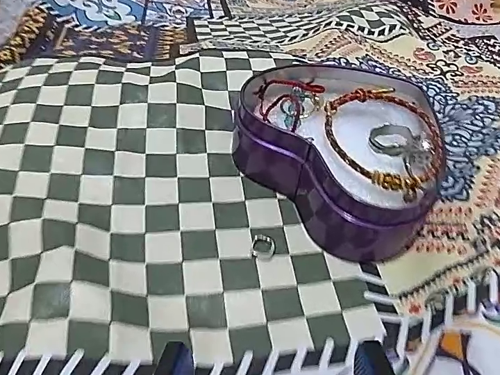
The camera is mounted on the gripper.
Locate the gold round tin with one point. Gold round tin not found.
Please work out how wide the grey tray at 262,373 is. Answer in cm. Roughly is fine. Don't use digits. Not visible.
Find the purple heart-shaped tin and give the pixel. 275,156
